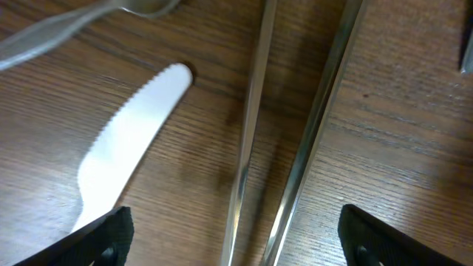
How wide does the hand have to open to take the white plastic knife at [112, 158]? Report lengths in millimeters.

21 millimeters.

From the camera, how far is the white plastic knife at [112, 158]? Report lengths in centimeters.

11.2 centimeters.

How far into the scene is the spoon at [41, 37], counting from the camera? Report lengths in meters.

0.101 meters.

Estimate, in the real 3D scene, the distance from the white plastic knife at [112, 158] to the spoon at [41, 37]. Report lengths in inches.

2.3 inches.

